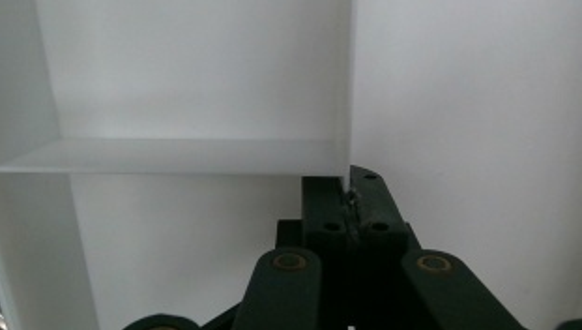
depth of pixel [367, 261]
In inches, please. 3.2 inches.
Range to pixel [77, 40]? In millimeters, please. 146 millimeters.
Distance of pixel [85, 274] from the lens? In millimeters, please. 178 millimeters.
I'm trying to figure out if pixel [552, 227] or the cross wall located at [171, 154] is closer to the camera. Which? The cross wall located at [171, 154].
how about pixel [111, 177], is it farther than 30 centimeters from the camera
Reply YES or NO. NO.
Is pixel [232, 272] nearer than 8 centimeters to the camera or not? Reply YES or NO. NO.
